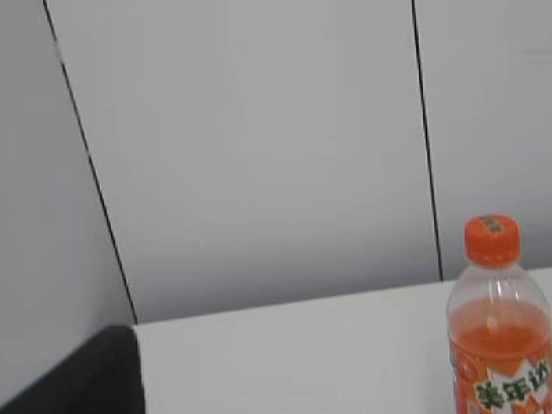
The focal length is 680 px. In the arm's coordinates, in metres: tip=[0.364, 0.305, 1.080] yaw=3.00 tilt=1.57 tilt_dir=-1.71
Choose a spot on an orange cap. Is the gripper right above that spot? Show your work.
Orange cap: pixel (493, 236)
Going straight down, the gripper lands: below the picture
Offset right in the picture ≈ 0.066 m
Offset up in the picture ≈ 0.238 m
Picture right, in the arm's axes = (cos(yaw), sin(yaw)) = (cos(3.00), sin(3.00)) = (-0.990, 0.141)
Picture up, in the arm's axes = (-sin(yaw), cos(yaw)) = (-0.141, -0.990)
Move = offset right · picture right + offset up · picture up = 0.066 · (-0.990, 0.141) + 0.238 · (-0.141, -0.990) = (-0.099, -0.226) m
Target = tip + move = (0.364, 0.305) + (-0.099, -0.226) = (0.265, 0.079) m
Distance to move = √((-0.099)² + (-0.226)²) = 0.247 m
Lined up (within 0.02 m)? 0.247 ≥ 0.02, so no
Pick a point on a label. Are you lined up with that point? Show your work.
Label: pixel (505, 398)
Going straight down, the gripper lands: below the picture
Offset right in the picture ≈ 0.064 m
Offset up in the picture ≈ 0.217 m
Picture right, in the arm's axes = (cos(yaw), sin(yaw)) = (cos(3.00), sin(3.00)) = (-0.990, 0.141)
Picture up, in the arm's axes = (-sin(yaw), cos(yaw)) = (-0.141, -0.990)
Move = offset right · picture right + offset up · picture up = 0.064 · (-0.990, 0.141) + 0.217 · (-0.141, -0.990) = (-0.094, -0.206) m
Target = tip + move = (0.364, 0.305) + (-0.094, -0.206) = (0.270, 0.099) m
Distance to move = √((-0.094)² + (-0.206)²) = 0.226 m
Lined up (within 0.02 m)? 0.226 ≥ 0.02, so no
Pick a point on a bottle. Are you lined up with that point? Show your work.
Bottle: pixel (498, 313)
Going straight down, the gripper lands: below the picture
Offset right in the picture ≈ 0.065 m
Offset up in the picture ≈ 0.229 m
Picture right, in the arm's axes = (cos(yaw), sin(yaw)) = (cos(3.00), sin(3.00)) = (-0.990, 0.141)
Picture up, in the arm's axes = (-sin(yaw), cos(yaw)) = (-0.141, -0.990)
Move = offset right · picture right + offset up · picture up = 0.065 · (-0.990, 0.141) + 0.229 · (-0.141, -0.990) = (-0.097, -0.218) m
Target = tip + move = (0.364, 0.305) + (-0.097, -0.218) = (0.267, 0.087) m
Distance to move = √((-0.097)² + (-0.218)²) = 0.239 m
Lined up (within 0.02 m)? 0.239 ≥ 0.02, so no
